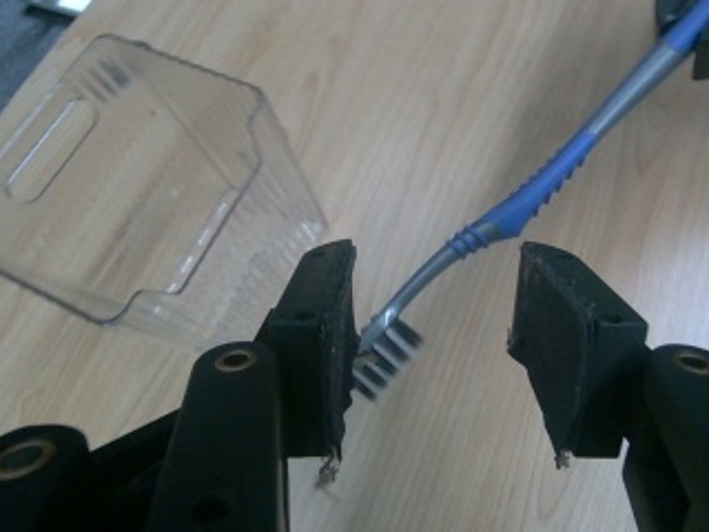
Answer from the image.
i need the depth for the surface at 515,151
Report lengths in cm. 28cm
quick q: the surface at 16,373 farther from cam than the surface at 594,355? Yes
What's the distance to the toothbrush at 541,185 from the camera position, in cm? 13cm
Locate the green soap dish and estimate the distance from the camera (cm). Not in frame
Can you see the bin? Yes
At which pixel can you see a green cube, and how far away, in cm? No green cube in this image
